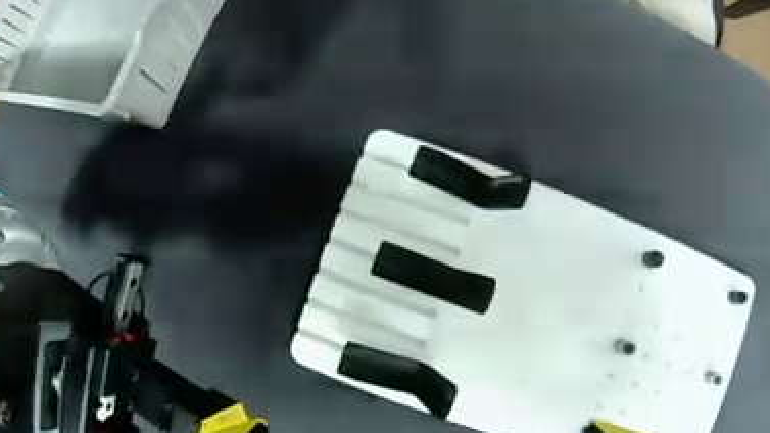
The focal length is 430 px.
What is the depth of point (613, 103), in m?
0.277
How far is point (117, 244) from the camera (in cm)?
27.1
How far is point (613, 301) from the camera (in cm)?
26.4
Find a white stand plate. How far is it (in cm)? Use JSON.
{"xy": [599, 331], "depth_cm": 26.3}
